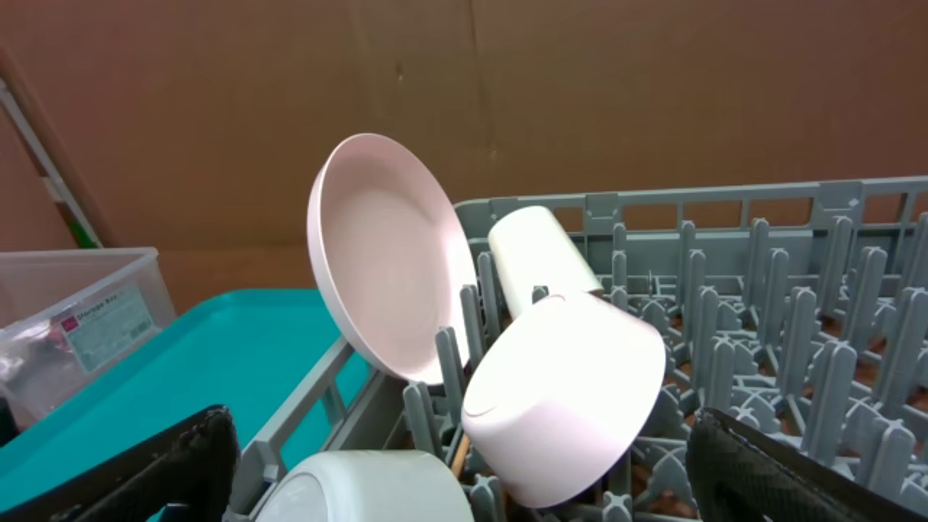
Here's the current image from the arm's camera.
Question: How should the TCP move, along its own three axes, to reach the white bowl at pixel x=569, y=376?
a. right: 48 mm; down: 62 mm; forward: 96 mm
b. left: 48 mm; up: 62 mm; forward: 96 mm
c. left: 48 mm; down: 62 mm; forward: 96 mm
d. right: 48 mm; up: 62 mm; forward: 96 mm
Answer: a

